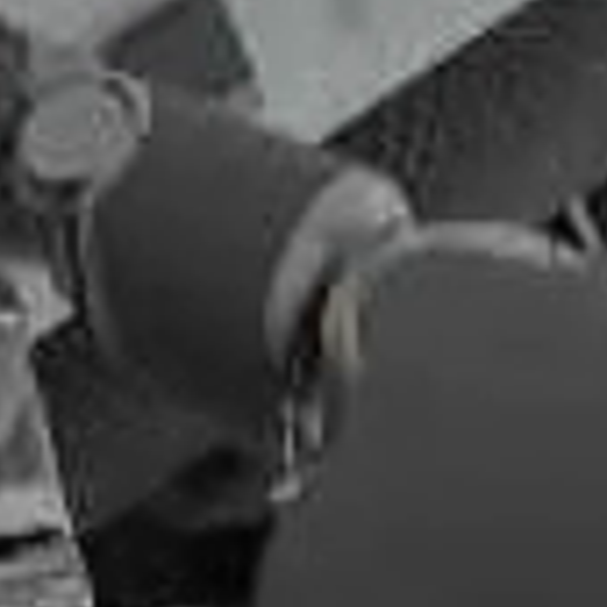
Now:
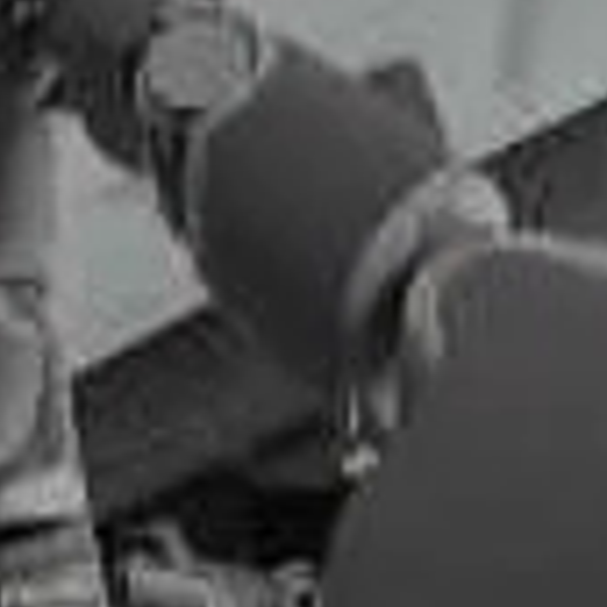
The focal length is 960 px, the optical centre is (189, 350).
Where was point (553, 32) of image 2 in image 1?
out of view
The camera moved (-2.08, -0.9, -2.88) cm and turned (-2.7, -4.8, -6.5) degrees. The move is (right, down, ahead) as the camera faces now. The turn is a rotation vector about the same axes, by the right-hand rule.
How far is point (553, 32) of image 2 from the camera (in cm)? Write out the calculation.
In image 1: out of view, so can't triangulate
Depth ≈ 20.7 cm
